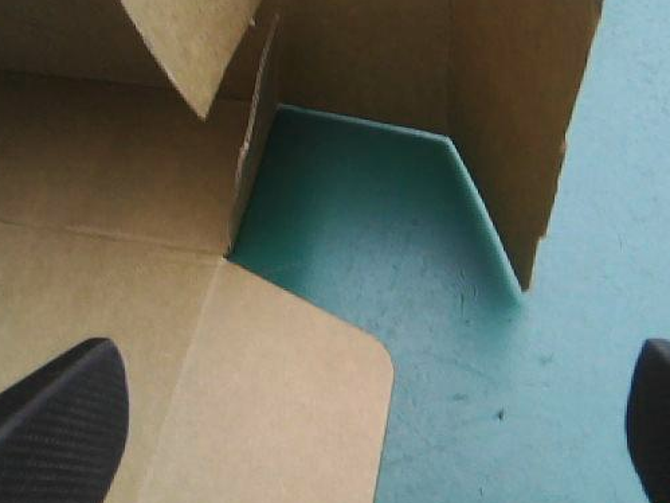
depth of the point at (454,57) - 10.5 inches
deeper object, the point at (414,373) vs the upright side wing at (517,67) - The point at (414,373)
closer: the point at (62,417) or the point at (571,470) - The point at (62,417)
